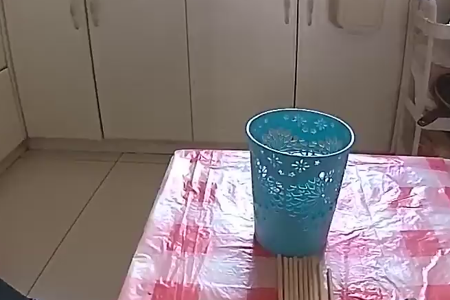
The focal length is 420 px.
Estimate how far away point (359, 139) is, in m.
1.539
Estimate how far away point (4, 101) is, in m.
1.589
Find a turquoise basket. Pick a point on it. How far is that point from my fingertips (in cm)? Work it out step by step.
Where the fingertips would meet: pixel (216, 292), depth ~ 13.1 cm
Turquoise basket: pixel (287, 210), depth ~ 52.8 cm
Forward = object depth - fingertip depth = 52.8 - 13.1 = 39.7 cm
Right of the fingertips ~ 8.9 cm
Down from the fingertips ~ 0.0 cm
Total distance = sqrt(forward**2 + right**2 + down**2) = sqrt(39.7**2 + 8.9**2 + 0.0**2) = 40.7 cm
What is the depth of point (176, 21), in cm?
141.2
